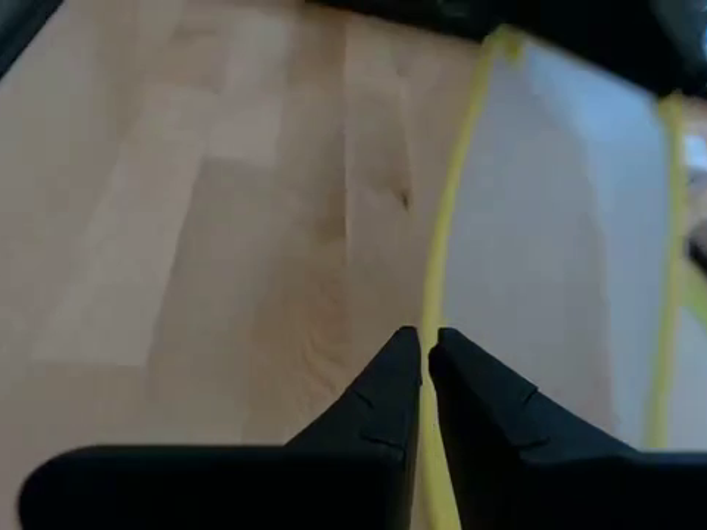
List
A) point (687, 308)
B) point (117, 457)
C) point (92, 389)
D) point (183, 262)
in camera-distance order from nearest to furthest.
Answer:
point (117, 457) < point (92, 389) < point (183, 262) < point (687, 308)

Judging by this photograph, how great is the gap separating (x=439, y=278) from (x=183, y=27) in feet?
0.910

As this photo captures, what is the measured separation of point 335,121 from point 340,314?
0.158 meters

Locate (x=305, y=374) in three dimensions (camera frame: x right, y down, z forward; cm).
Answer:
(-2.1, 4.9, 21.7)

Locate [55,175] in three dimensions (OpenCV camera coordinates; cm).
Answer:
(-15.4, -4.6, 25.5)

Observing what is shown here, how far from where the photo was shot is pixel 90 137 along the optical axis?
0.277 meters

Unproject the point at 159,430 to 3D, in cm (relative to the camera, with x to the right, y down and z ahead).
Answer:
(-7.5, 6.5, 19.0)

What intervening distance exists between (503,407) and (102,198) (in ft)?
0.802

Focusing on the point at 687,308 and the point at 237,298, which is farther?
the point at 687,308

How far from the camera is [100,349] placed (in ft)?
0.671

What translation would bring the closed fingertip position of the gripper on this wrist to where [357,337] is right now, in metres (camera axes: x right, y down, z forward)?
(-0.014, 0.016, 0.124)

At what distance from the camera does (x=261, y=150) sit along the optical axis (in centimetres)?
30.1

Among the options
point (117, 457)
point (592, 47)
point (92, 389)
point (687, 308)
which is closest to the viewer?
point (117, 457)

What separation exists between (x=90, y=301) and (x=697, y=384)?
32.2 centimetres

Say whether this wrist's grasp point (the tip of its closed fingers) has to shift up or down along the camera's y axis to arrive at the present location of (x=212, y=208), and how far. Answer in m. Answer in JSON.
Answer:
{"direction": "up", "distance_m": 0.050}

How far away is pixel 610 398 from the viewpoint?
243mm

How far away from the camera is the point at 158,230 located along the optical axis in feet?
0.813

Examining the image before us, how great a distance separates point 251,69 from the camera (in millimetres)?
352

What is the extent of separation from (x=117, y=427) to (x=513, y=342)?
185 mm

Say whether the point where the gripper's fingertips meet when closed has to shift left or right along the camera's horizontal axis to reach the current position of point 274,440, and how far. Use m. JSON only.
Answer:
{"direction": "left", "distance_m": 0.048}

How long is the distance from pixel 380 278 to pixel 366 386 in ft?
0.593

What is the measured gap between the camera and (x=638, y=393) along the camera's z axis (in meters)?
0.250

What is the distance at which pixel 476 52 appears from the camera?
0.457 meters

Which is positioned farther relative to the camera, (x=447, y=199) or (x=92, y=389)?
(x=447, y=199)

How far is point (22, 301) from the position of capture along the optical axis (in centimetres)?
21.0

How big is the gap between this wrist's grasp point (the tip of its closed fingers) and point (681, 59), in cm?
11.7

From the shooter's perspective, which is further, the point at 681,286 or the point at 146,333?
the point at 681,286
